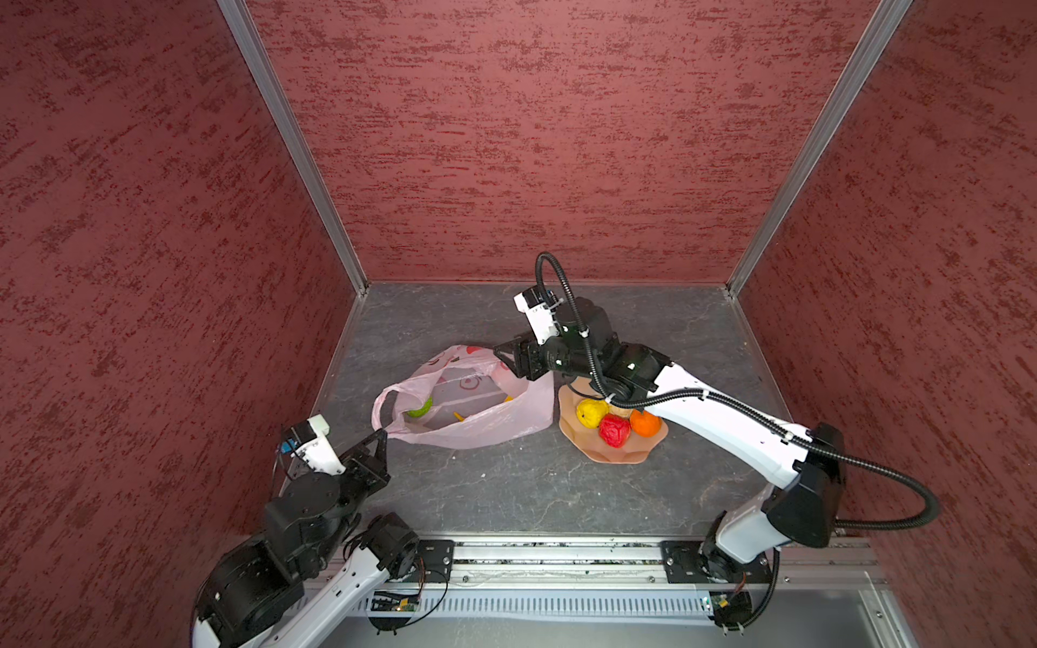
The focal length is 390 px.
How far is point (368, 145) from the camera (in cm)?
92.8
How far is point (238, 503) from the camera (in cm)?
75.5
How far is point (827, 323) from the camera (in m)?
0.890
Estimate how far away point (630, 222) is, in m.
1.090
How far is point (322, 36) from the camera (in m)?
0.759
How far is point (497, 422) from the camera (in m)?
0.768
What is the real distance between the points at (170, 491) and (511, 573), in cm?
58.3
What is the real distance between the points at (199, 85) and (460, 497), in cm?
89.2
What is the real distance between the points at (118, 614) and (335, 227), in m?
0.856
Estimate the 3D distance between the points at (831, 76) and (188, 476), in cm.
142.9
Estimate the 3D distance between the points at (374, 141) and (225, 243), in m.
0.393
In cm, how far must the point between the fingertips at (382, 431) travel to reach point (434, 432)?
10.3
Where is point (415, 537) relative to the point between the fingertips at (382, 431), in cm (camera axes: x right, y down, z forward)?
4.5, 19.1, 3.0
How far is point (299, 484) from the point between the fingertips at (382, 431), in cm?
20.0
